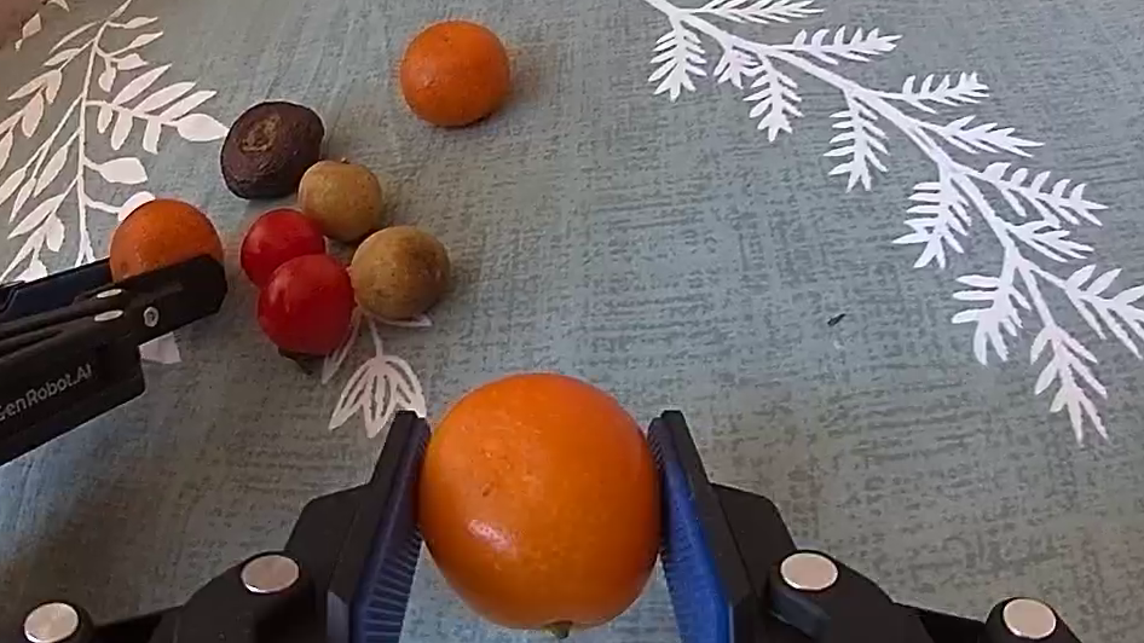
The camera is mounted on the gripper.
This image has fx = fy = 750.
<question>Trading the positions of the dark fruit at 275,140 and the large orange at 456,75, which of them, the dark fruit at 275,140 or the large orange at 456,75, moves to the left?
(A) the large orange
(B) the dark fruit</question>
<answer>A</answer>
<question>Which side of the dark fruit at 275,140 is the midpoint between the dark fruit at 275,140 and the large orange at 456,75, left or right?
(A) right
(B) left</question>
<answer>A</answer>
